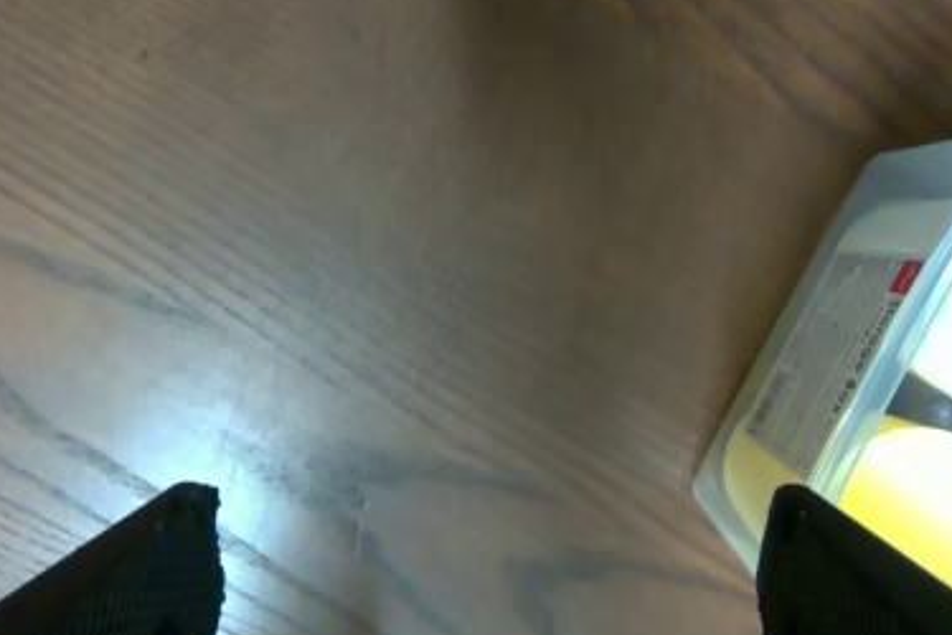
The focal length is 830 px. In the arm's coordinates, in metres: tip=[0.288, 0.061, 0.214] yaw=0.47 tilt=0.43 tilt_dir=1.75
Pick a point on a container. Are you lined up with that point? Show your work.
Container: pixel (864, 303)
Spot straight below the gripper: (398, 300)
Error right in the picture ≈ 0.151 m
Error up in the picture ≈ 0.005 m
Picture right, in the arm's axes = (cos(yaw), sin(yaw)) = (cos(0.47), sin(0.47)) = (0.892, 0.453)
Picture up, in the arm's axes = (-sin(yaw), cos(yaw)) = (-0.453, 0.892)
Move = error right × picture right + error up × picture up = 0.151 × (0.892, 0.453) + 0.005 × (-0.453, 0.892) = (0.132, 0.073) m
Goal = tip + move = (0.288, 0.061) + (0.132, 0.073) = (0.420, 0.134) m
Length of the move = √(0.132² + 0.073²) = 0.151 m
Lined up (within 0.02 m)? 0.151 ≥ 0.02, so no
